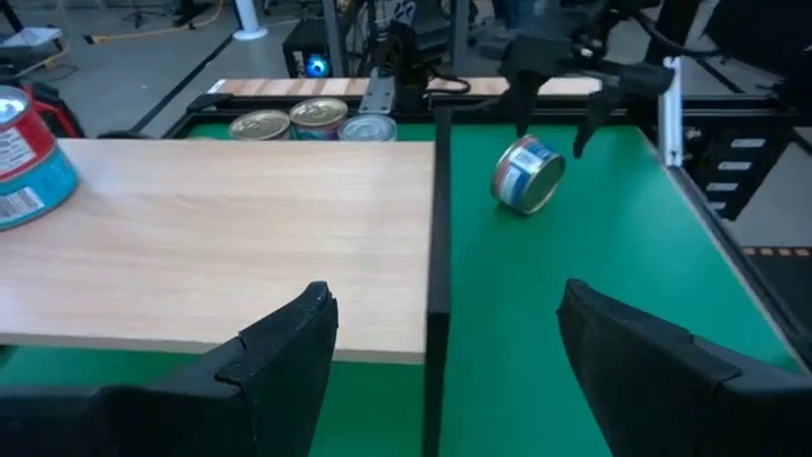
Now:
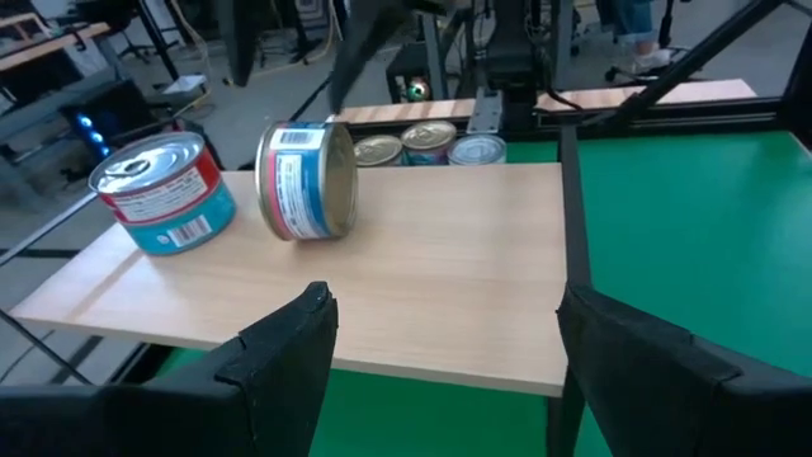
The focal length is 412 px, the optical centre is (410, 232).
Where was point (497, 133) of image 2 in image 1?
[389, 114]
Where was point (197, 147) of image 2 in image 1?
[19, 105]
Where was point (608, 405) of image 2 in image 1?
on the gripper
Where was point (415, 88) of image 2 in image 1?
[314, 65]
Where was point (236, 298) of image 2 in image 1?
[75, 284]
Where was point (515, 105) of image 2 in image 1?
[408, 88]
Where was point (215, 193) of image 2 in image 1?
[47, 162]
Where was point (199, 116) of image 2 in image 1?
[54, 77]
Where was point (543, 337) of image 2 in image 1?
[409, 309]
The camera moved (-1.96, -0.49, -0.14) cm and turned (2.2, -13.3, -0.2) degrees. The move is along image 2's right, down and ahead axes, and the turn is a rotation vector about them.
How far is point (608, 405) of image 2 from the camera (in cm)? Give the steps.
In image 1: it moves with the camera, so can't triangulate
Depth by eye ≈ 8.4 cm
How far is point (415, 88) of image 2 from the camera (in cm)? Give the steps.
In image 1: (314, 65)
Lens distortion: small
With the camera's turn undone = (314, 65) rotated by (-2.2, 13.3, 0.2) degrees = (413, 87)
Disparity in x = 413 − 415 = -2 px, too small to triangulate
Depth by eye ≈ 212.4 cm
